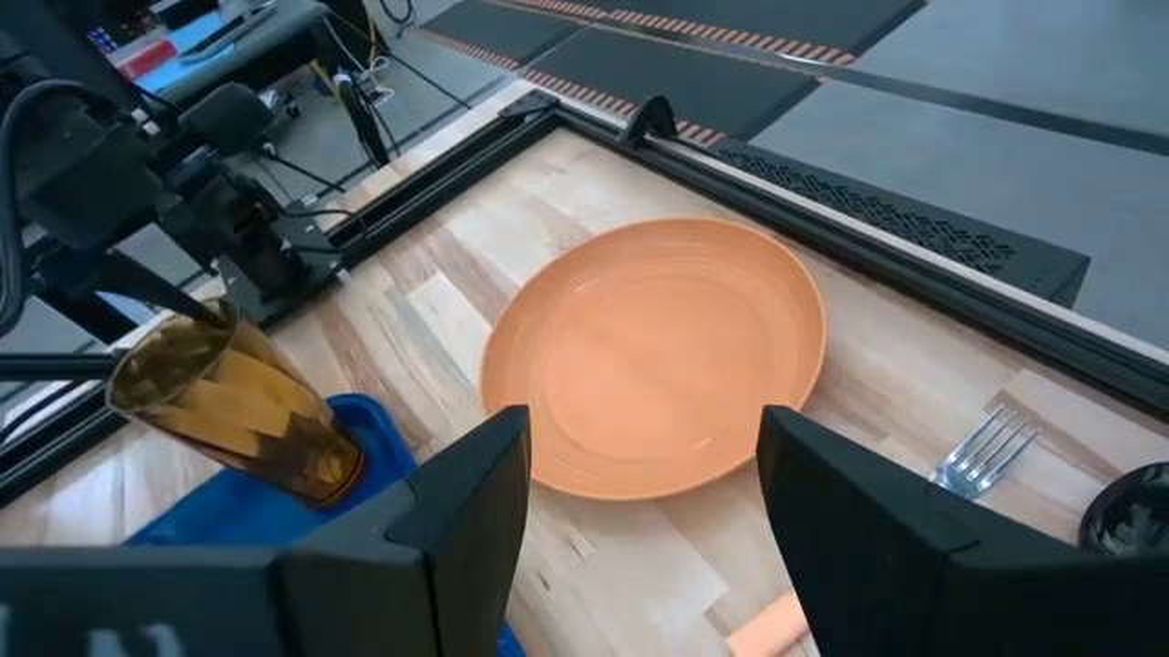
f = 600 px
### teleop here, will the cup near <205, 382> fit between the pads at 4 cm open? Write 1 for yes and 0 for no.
0

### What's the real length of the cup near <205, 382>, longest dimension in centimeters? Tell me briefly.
around 16.0 cm

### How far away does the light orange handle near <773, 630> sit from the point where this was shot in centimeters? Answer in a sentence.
That's 30.7 cm.

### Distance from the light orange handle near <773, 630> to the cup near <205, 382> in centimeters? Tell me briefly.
Approximately 34.1 cm.

